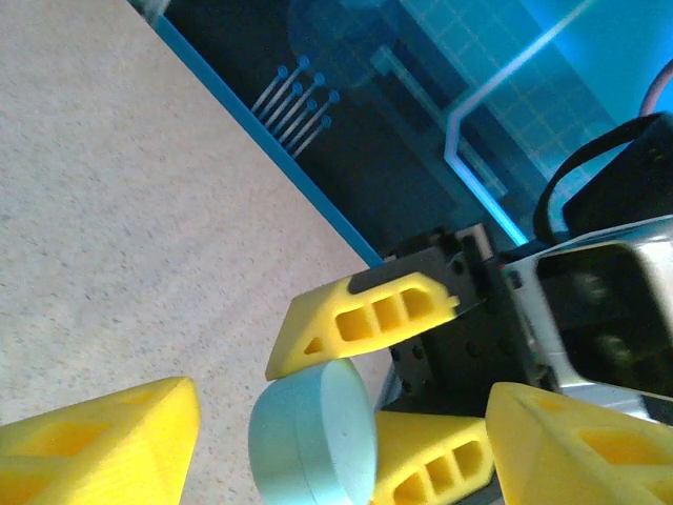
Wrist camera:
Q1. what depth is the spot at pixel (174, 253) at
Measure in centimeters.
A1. 45.3 centimeters

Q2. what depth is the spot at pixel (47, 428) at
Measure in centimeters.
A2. 6.8 centimeters

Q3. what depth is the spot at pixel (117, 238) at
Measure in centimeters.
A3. 41.6 centimeters

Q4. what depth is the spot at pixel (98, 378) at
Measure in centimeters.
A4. 33.5 centimeters

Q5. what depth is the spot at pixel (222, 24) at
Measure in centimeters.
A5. 69.0 centimeters

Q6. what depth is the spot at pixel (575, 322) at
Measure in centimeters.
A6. 12.6 centimeters

